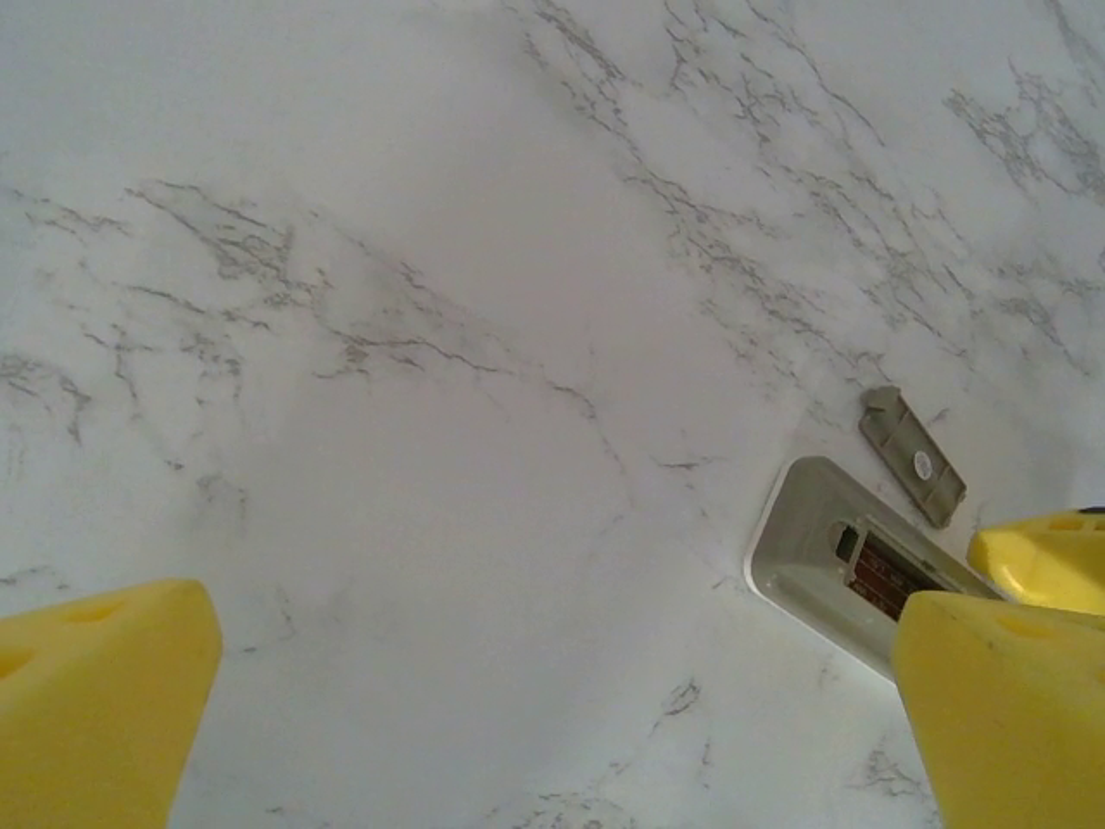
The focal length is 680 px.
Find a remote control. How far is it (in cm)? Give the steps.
Position in the image: (824, 556)
Edges: (820, 633), (905, 520)
Apparent size = sqrt((905 - 820)**2 + (633 - 520)**2) = 141 px
Actual size ~ 4.7 cm
Distance from the camera = focal length * actual size / apparent size = 680 * 4.7 / 141 = 22.7 cm
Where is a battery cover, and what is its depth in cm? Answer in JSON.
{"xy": [910, 455], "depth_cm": 25.5}
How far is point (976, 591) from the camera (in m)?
0.23
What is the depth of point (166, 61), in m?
0.17
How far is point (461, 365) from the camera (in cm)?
18.9
